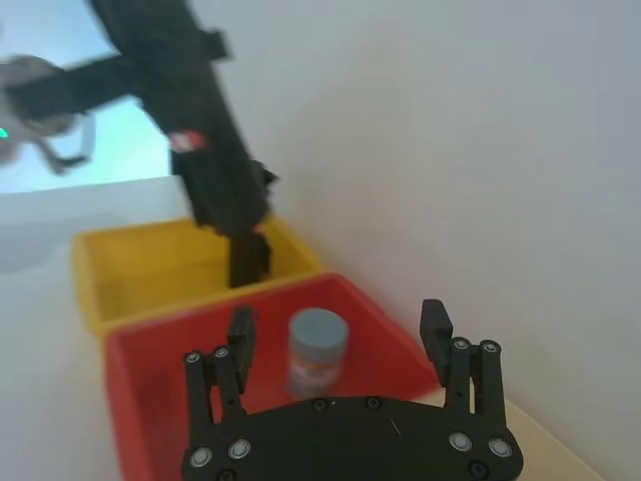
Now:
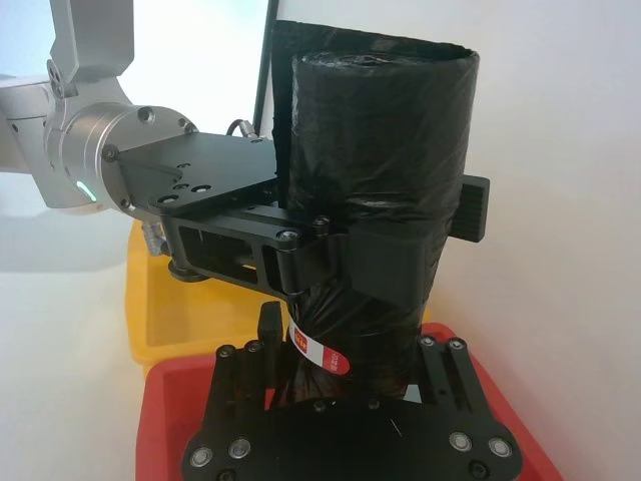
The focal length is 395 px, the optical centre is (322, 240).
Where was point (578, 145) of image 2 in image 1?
[390, 123]
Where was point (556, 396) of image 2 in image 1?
[418, 300]
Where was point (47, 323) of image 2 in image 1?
[6, 340]
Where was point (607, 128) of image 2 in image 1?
[401, 108]
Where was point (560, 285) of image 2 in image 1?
[402, 220]
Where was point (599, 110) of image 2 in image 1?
[394, 98]
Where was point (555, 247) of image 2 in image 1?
[394, 195]
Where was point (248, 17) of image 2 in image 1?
hidden
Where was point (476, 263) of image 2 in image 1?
[353, 224]
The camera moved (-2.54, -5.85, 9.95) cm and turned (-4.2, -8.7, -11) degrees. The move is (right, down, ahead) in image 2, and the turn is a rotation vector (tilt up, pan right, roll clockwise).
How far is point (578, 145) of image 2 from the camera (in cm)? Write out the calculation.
Match in image 1: (390, 123)
Lens distortion: small
With the camera's turn undone = (390, 123) rotated by (4.2, 8.7, 11) degrees = (482, 107)
Parallax in x = 482 - 578 = -96 px
Pixels from centre = 482 - 322 = 160 px
Depth = (focal length · move right - pixels from centre · move ahead) / parallax = (395 · (-2.54) - 160 · 9.95) / (-96) = (-1003.3 - 1592) / (-96) = -2595.3 / (-96) = 27.0 cm
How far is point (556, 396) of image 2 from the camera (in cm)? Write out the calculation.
Match in image 1: (418, 300)
Lens distortion: small
With the camera's turn undone = (418, 300) rotated by (4.2, 8.7, 11) degrees = (472, 297)
Parallax in y = 297 - 396 = -99 px
Pixels from centre = 297 - 240 = 57 px
Depth = (focal length · move down - pixels from centre · move ahead) / parallax = (395 · (-5.85) - 57 · 9.95) / (-99) = (-2310.75 - 567.15) / (-99) = -2877.9 / (-99) = 29.1 cm
